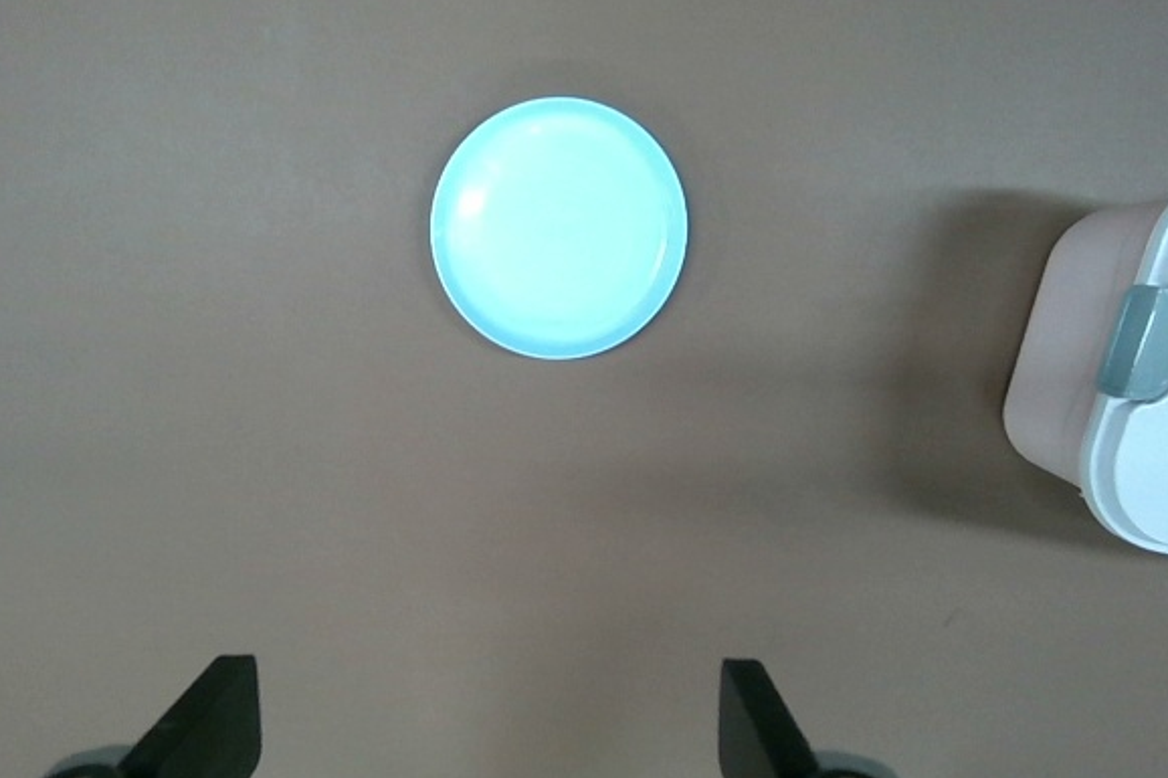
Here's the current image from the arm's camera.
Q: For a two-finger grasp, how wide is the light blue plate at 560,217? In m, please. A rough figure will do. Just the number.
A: 0.18
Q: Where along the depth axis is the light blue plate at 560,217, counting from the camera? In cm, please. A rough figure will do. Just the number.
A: 58
